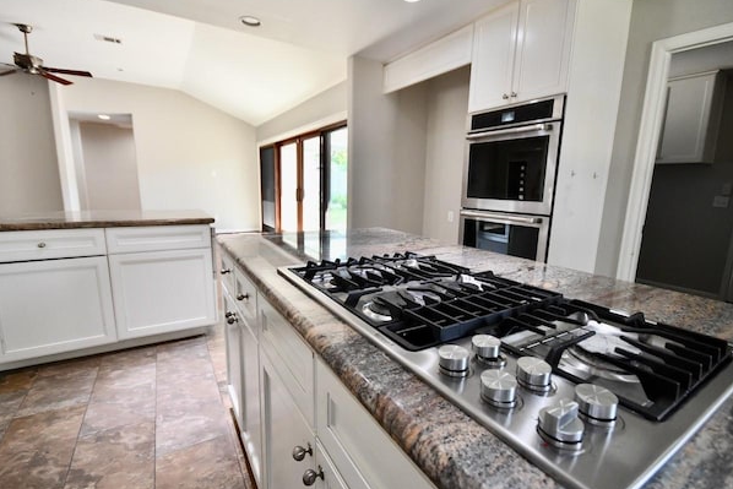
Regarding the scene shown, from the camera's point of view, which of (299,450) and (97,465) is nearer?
(299,450)

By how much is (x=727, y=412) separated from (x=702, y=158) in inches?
162

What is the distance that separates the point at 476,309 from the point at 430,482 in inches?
14.9

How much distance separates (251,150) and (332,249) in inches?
275

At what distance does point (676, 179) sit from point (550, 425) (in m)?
4.52

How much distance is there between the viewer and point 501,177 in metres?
2.34

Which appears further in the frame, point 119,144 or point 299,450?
point 119,144

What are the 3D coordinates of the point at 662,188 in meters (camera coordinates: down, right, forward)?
(-0.60, 3.16, 3.73)

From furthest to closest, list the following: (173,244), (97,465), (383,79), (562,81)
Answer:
(383,79)
(173,244)
(562,81)
(97,465)

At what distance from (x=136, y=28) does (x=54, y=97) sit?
2523 millimetres

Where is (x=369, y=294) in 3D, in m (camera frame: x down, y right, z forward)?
(0.12, 0.01, 0.86)

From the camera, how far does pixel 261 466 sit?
125cm

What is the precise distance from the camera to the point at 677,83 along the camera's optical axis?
3386 mm

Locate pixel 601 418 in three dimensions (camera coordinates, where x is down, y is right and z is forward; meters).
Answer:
(0.20, 0.28, 0.41)

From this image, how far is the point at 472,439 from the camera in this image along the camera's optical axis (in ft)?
1.33

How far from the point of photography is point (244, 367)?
4.69 feet

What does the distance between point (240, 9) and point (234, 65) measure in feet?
8.86

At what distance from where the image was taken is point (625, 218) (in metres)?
2.25

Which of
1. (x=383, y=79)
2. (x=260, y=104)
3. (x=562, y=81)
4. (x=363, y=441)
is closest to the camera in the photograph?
(x=363, y=441)

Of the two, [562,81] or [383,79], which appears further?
[383,79]

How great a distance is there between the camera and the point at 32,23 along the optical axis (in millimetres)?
3783

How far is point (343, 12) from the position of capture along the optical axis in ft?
7.98

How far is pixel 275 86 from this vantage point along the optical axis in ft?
16.6
